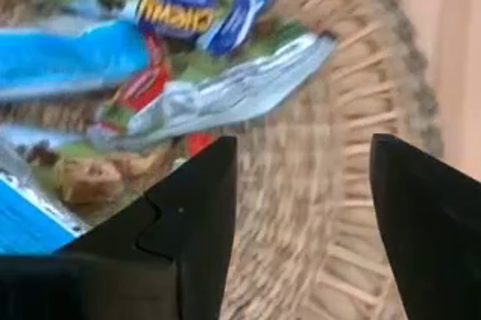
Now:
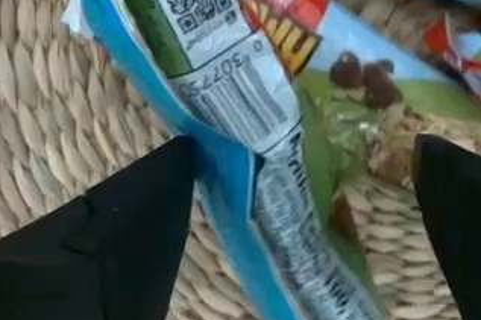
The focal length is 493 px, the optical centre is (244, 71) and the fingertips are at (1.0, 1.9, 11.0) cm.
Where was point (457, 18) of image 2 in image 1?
[94, 101]
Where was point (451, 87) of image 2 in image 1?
[82, 140]
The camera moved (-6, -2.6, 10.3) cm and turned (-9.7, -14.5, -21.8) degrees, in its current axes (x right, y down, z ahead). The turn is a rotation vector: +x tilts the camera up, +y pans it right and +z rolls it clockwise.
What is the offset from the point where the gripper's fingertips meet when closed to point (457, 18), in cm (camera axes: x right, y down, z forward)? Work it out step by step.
Same point in image 1: (94, 101)
Lens distortion: small
Corrected for the turn = (94, 101) rotated by (9.7, 14.5, 21.8) degrees = (235, -14)
Parallax in x = 235 - 457 = -222 px
Pixels from centre = 235 - 244 = -9 px
Depth = (focal length * move right - pixels from centre * move ahead) / parallax = (493 * (-6) - (-9) * 10.3) / (-222) = (-2958 - (-92.7)) / (-222) = -2865.3 / (-222) = 12.9 cm
Right of the camera = (x - centre x) * depth / focal length = (457 - 244) * 12.9 / 493 = 5.6 cm
Down from the camera = (y - centre y) * depth / focal length = (18 - 71) * 12.9 / 493 = -1.4 cm
From the fingertips = (right, down, depth) - fingertips = (5.6, -1.4, 12.9) - (1.0, 1.9, 11.0) = (4.6, -3.3, 1.9) cm
Between the fingers? no
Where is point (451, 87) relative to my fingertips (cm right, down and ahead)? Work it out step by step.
Same point in image 1: (82, 140)
Lens distortion: small
Corrected for the turn = (82, 140) rotated by (9.7, 14.5, 21.8) degrees = (212, 17)
Parallax in x = 212 - 451 = -239 px
Pixels from centre = 212 - 244 = -32 px
Depth = (focal length * move right - pixels from centre * move ahead) / parallax = (493 * (-6) - (-32) * 10.3) / (-239) = (-2958 - (-329.6)) / (-239) = -2628.4 / (-239) = 11.0 cm
Right of the camera = (x - centre x) * depth / focal length = (451 - 244) * 11.0 / 493 = 4.6 cm
Down from the camera = (y - centre y) * depth / focal length = (87 - 71) * 11.0 / 493 = 0.4 cm
From the fingertips = (right, down, depth) - fingertips = (4.6, 0.4, 11.0) - (1.0, 1.9, 11.0) = (3.6, -1.5, 0.0) cm
Between the fingers? maybe
